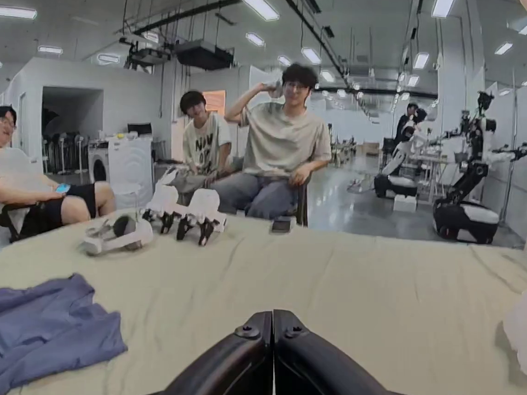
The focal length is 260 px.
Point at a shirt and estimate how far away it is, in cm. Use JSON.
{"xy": [282, 144], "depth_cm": 157.2}
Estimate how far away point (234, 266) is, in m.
0.756
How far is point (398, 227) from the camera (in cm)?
264.6
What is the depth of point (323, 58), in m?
7.137
